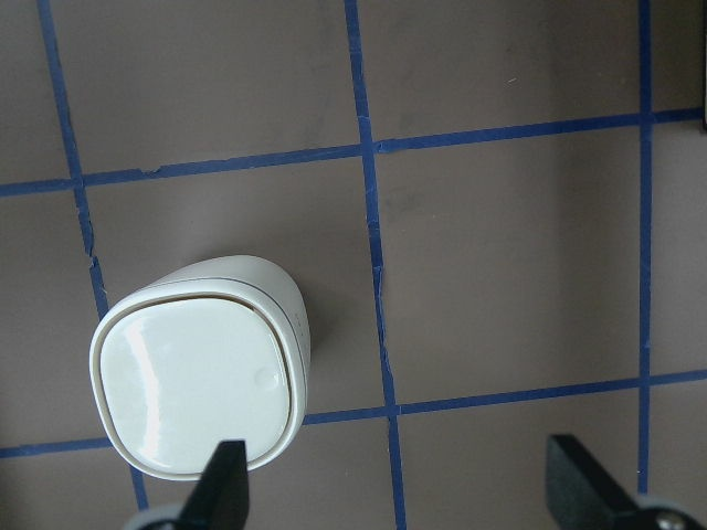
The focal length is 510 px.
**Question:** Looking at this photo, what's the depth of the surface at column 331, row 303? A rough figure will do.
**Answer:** 45 cm

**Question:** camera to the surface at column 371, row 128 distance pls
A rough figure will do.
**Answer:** 42 cm

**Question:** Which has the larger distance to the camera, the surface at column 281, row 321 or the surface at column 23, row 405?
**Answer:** the surface at column 23, row 405

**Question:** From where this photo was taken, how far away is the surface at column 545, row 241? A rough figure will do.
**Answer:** 45 cm

